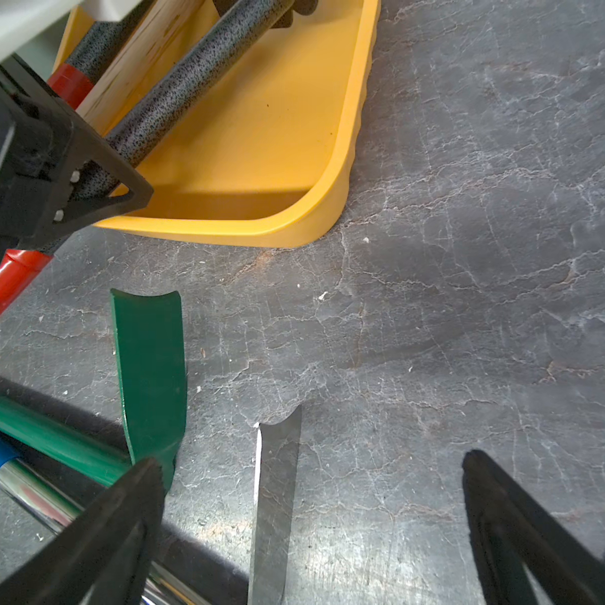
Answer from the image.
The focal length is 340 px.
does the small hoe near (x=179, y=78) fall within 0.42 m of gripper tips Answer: Yes.
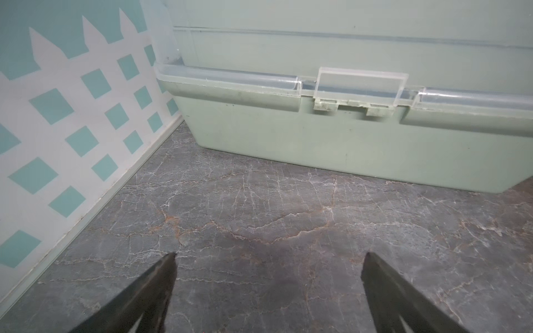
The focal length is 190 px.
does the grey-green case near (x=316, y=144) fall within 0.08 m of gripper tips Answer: No.
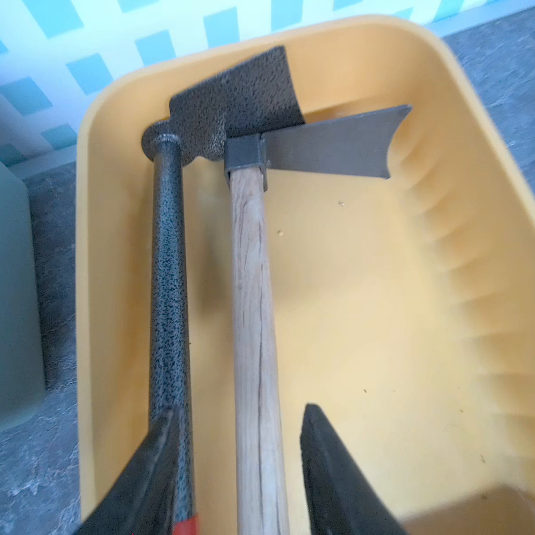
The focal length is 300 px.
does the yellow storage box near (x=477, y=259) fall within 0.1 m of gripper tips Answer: No.
